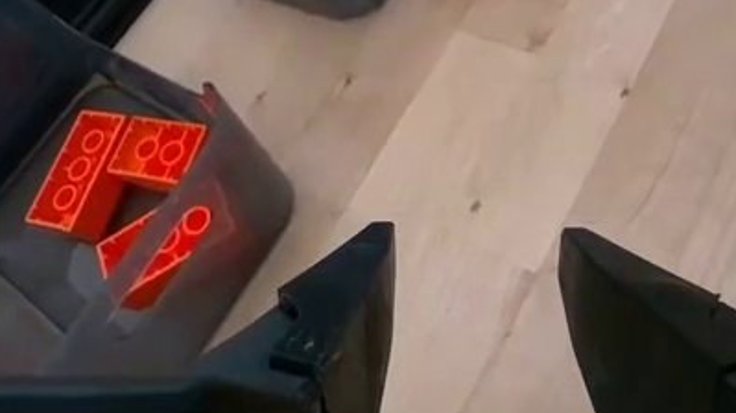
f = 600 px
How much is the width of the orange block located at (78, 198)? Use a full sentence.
For the orange block located at (78, 198), the width is 0.038 m.
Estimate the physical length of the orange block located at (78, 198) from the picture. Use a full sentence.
The span of the orange block located at (78, 198) along its longest direction is 0.063 m.
